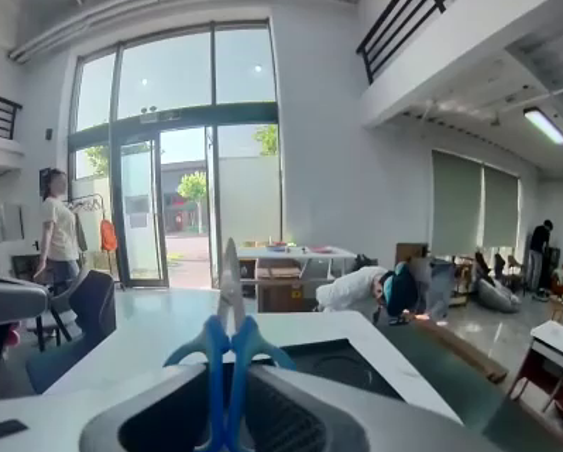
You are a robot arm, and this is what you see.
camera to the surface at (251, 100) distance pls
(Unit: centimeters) 302.0
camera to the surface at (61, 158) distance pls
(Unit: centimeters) 235.9
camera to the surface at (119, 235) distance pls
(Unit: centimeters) 275.3
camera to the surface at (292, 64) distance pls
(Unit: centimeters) 285.9
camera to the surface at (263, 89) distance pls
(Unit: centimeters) 303.0
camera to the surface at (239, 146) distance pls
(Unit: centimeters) 306.8
